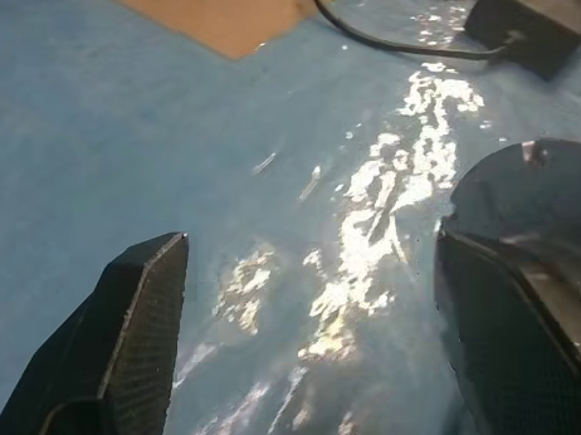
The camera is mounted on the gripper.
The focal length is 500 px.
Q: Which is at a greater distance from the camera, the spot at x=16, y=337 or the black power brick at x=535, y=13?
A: The black power brick at x=535, y=13, it's more distant.
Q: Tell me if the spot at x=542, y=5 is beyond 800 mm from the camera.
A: nope
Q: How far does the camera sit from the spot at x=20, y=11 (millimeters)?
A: Close to 277 mm.
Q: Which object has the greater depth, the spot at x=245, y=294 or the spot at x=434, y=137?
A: Looks like the spot at x=434, y=137.
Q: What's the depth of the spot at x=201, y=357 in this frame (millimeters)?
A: Its depth is about 157 mm.
